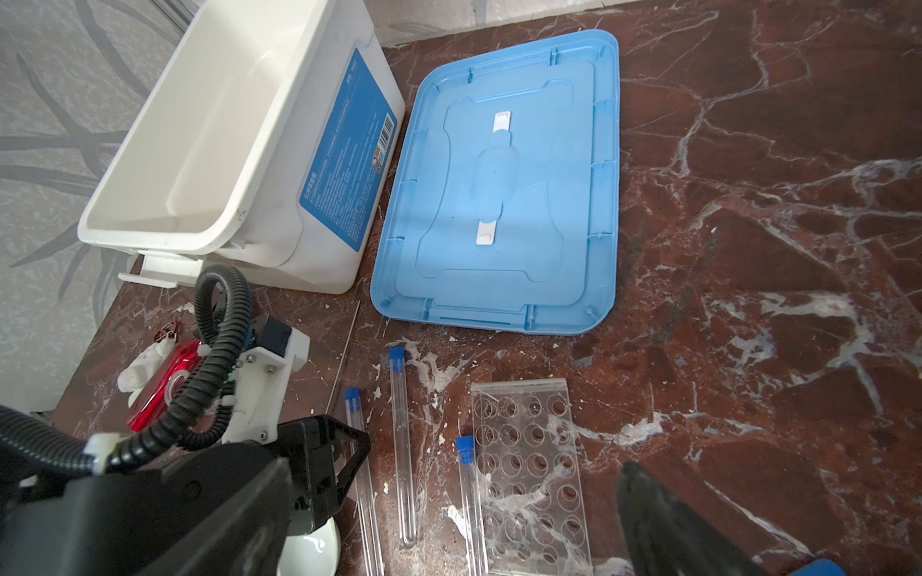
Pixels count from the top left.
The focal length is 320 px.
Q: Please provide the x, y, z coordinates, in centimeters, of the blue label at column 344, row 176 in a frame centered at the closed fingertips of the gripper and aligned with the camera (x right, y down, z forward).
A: -11.3, -16.5, 25.7
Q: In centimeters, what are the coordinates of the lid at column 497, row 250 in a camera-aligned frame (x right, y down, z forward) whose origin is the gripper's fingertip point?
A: 5.1, -8.8, 24.0
